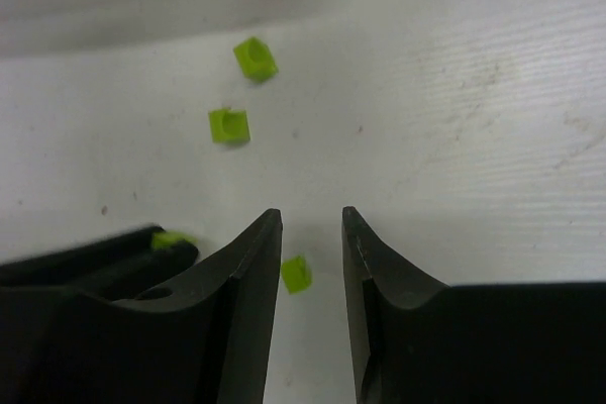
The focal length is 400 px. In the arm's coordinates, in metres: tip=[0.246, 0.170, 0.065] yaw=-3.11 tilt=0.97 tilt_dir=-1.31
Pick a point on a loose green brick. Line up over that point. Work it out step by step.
Loose green brick: pixel (295, 275)
Where the gripper would land: (345, 209)
Error right in the picture ~ -0.024 m
Error up in the picture ~ -0.031 m
Picture right, in the arm's axes = (cos(yaw), sin(yaw)) = (cos(-3.11), sin(-3.11)) = (-1.000, -0.032)
Picture up, in the arm's axes = (-sin(yaw), cos(yaw)) = (0.032, -1.000)
Move = error right * picture right + error up * picture up = -0.024 * (-1.000, -0.032) + (-0.031) * (0.032, -1.000) = (0.023, 0.032) m
New position = tip + move = (0.246, 0.170) + (0.023, 0.032) = (0.269, 0.202) m
Length of the move = sqrt(0.023**2 + 0.032**2) = 0.039 m
Lined up before the move (within 0.02 m)? 0.039 >= 0.02, so no
